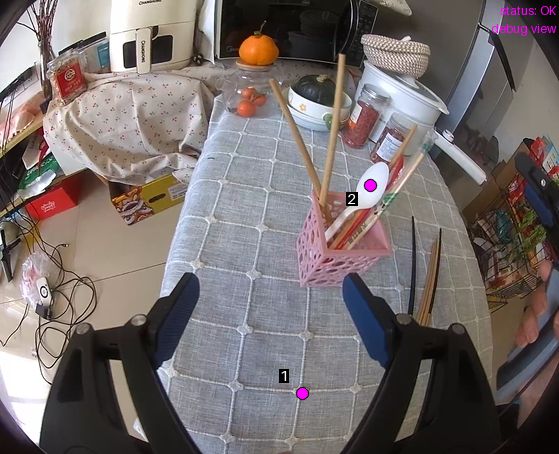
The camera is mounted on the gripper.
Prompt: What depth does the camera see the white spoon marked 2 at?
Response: From the viewpoint of this photo, the white spoon marked 2 is 19.7 centimeters away.

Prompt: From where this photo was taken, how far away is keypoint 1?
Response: In this image, the depth of keypoint 1 is roughly 17.9 centimeters.

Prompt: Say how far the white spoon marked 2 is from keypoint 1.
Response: The 3D distance between the white spoon marked 2 and keypoint 1 comes to 23.7 centimeters.

